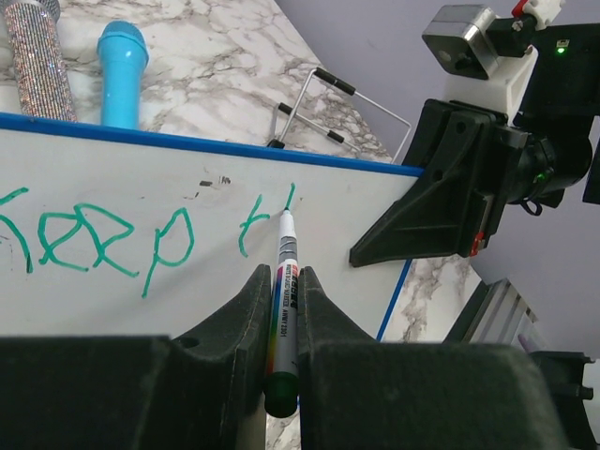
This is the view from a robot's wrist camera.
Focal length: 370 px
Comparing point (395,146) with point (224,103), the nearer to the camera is point (224,103).
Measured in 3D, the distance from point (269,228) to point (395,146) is 21 inches.
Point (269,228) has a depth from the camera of 8 inches.
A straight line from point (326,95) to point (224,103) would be 9 inches long.
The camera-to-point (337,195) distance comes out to 9 inches.
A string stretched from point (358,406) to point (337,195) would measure 8 inches.
